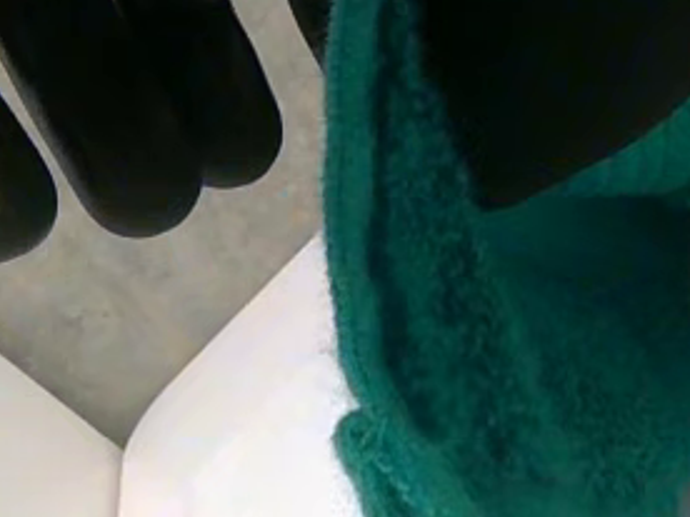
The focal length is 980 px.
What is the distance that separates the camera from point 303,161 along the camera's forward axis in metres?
0.667

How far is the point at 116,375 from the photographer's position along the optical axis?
0.690 meters

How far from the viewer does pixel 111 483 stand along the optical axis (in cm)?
63.5

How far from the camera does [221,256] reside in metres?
0.677

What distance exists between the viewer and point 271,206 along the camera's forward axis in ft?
2.206

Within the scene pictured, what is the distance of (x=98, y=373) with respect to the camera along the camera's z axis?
2.253ft

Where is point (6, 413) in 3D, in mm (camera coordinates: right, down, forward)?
(-213, 97, 600)

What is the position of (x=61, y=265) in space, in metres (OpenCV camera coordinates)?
(-0.195, 0.005, 0.660)

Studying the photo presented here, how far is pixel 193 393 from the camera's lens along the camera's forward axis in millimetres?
644

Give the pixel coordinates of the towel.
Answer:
(523,390)

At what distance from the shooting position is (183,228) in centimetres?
66.7
